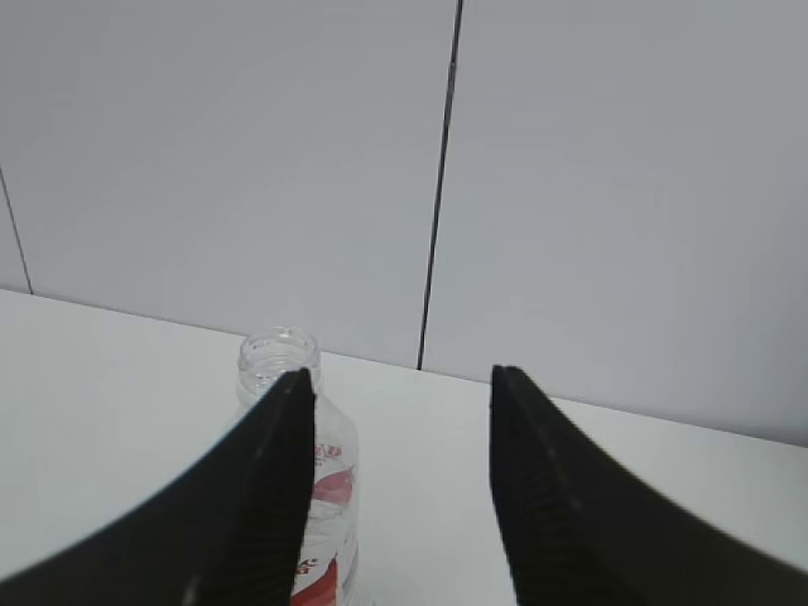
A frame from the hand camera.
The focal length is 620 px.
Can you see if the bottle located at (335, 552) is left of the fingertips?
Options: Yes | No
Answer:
Yes
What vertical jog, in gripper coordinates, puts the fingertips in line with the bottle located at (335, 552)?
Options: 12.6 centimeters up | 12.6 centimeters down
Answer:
12.6 centimeters down
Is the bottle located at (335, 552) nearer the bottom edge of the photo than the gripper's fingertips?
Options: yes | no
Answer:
yes
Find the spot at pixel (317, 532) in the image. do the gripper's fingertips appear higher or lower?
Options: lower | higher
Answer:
higher
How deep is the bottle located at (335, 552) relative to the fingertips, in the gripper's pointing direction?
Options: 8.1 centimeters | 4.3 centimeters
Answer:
8.1 centimeters
